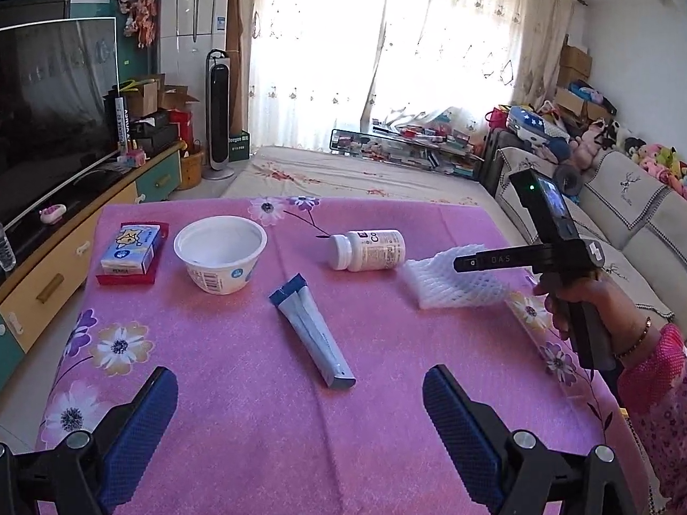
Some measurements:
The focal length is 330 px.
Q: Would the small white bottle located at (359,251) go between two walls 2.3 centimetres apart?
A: no
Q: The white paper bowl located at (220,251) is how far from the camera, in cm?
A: roughly 35.4 centimetres
